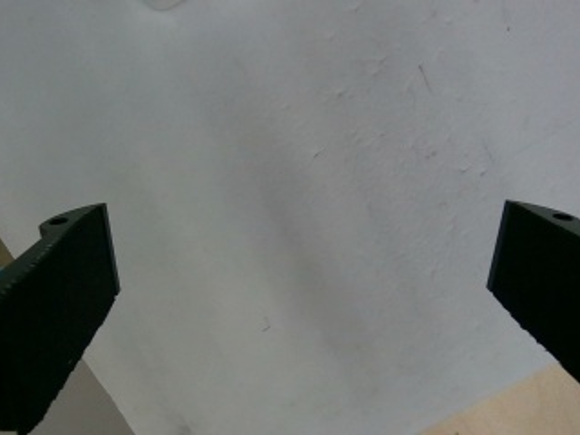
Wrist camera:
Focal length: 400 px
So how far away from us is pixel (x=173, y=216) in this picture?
~21 cm
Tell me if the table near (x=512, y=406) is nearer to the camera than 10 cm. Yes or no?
No
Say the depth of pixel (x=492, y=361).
~24 cm
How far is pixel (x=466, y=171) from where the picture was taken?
~22 cm
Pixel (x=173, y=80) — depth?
~20 cm
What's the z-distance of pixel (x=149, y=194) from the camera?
~21 cm
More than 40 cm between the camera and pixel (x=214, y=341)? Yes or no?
No
